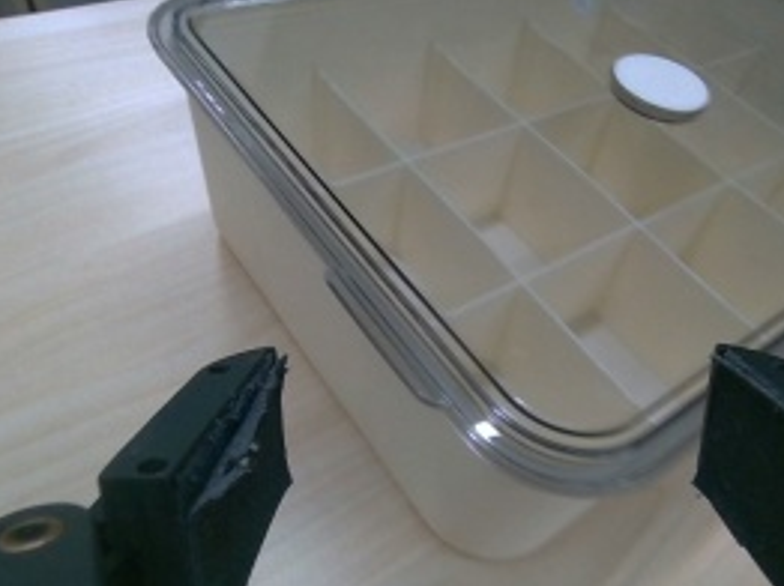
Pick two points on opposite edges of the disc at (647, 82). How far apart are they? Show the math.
True size ≈ 3.4 cm
Edge pixels: (615, 66), (701, 109)
Size in pixels = √((701 - 615)² + (109 - 66)²) = 96 px
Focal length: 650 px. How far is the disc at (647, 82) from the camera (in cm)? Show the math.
Depth = focal length × true size / size in pixels = 650 × 3.4 / 96 = 23.0 cm
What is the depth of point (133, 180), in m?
0.268
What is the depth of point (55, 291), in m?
0.231
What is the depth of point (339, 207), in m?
0.159
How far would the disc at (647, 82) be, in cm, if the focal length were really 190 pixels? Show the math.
Depth = focal length × true size / size in pixels = 190 × 3.4 / 96 = 6.7 cm
